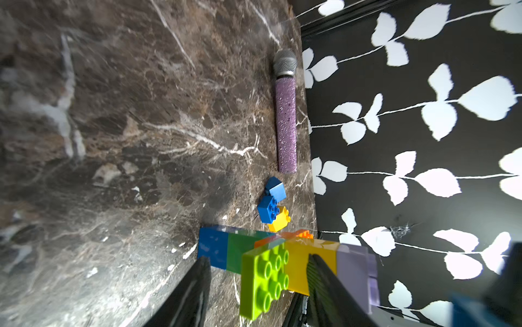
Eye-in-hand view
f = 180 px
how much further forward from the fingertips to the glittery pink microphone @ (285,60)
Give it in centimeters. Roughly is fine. 35
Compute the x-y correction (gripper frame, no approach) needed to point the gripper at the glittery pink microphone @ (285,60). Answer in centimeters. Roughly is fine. right by 6 and up by 9
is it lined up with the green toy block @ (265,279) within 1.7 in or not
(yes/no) Yes.
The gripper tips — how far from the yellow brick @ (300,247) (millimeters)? 43
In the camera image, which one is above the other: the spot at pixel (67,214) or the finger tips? The spot at pixel (67,214).
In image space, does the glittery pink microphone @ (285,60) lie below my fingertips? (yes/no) No.
